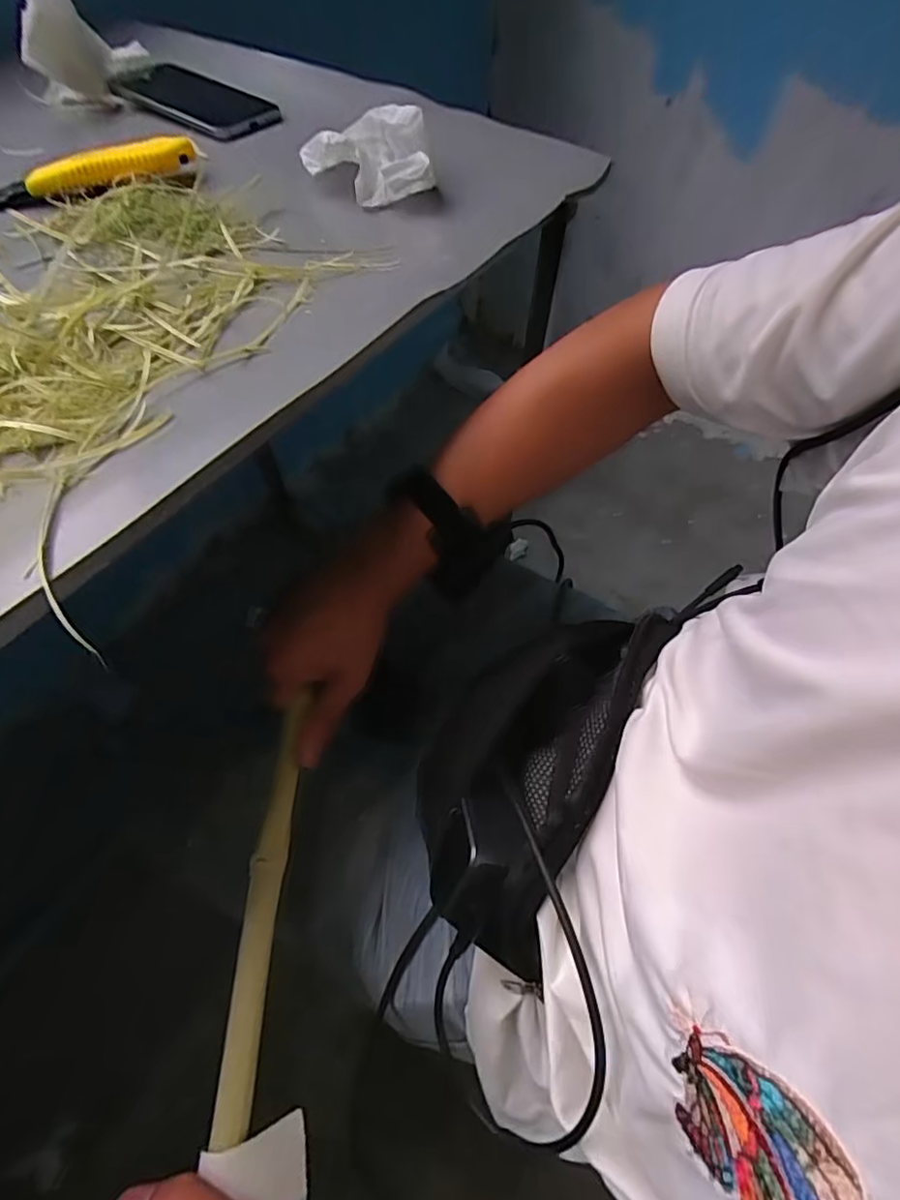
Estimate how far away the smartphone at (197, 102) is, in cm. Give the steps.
Opposite edges: (127, 74), (266, 128)
Physical span parallel to the image plane ≈ 13.8 cm
Span in the image = sqrt((266 - 127)^2 + (128 - 74)^2) = 149 px
Focal length ≈ 560 px
Depth = focal length * physical span / span in the image = 560 * 13.8 / 149 = 51.9 cm
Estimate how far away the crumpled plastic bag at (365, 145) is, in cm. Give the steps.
Opposite edges: (303, 167), (424, 119)
Physical span parallel to the image plane ≈ 9.7 cm
Span in the image = sqrt((424 - 303)^2 + (167 - 119)^2) = 130 px
Depth = focal length * physical span / span in the image = 560 * 9.7 / 130 = 41.8 cm
